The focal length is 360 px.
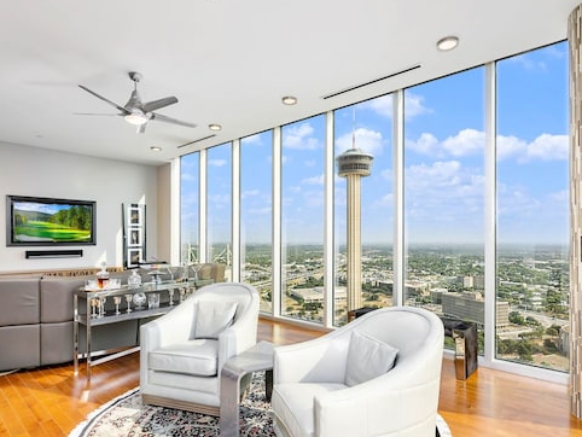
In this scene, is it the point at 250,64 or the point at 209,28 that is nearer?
the point at 209,28

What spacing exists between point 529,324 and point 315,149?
11.1ft

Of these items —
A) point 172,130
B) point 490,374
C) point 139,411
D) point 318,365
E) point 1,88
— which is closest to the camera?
point 318,365

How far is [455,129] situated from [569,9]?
4.47 ft

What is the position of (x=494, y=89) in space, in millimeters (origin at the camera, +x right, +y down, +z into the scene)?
(2021, -1267, 3592)

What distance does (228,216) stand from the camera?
21.7 ft

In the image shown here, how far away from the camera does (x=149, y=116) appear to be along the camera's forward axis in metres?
3.78

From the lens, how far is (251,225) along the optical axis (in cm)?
623

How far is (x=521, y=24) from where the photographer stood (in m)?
2.90

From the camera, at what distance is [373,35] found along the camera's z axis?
121 inches

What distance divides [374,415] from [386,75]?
11.0 ft

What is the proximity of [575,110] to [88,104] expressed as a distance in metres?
5.03

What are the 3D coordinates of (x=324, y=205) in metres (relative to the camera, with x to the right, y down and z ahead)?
(0.47, -0.17, 5.08)

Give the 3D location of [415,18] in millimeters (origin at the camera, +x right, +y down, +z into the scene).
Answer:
(963, -1526, 2821)

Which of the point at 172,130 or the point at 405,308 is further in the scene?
the point at 172,130

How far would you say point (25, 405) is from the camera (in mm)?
2849

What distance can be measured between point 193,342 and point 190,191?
5086mm

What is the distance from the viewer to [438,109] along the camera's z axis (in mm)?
3996

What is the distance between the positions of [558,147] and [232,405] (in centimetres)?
346

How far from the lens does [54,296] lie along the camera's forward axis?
3.64 m

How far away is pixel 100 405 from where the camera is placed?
9.28 ft

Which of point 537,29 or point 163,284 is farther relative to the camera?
point 163,284

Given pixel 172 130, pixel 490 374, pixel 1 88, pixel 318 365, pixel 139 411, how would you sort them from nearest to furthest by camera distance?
pixel 318 365 → pixel 139 411 → pixel 490 374 → pixel 1 88 → pixel 172 130
